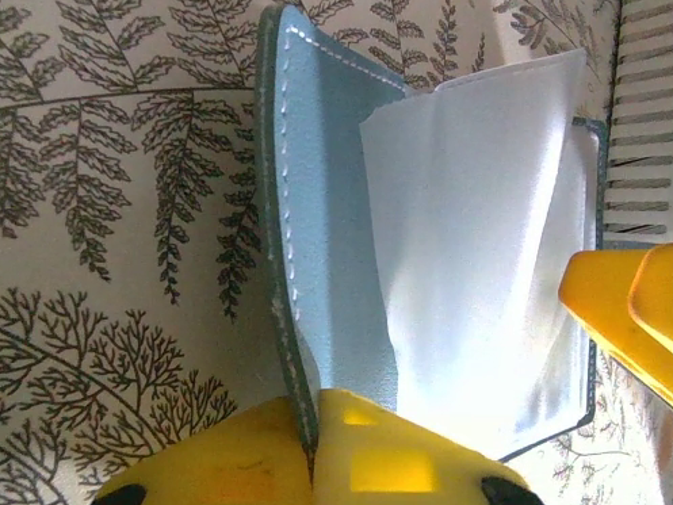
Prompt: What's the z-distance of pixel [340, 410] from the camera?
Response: 8.4 cm

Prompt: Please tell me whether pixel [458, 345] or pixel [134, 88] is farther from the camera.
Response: Pixel [458, 345]

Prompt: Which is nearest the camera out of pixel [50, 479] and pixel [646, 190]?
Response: Pixel [50, 479]

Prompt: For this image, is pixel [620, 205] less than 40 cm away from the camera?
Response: Yes

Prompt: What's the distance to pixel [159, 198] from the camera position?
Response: 8.4 cm

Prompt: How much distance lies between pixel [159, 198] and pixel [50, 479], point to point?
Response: 4.5 cm

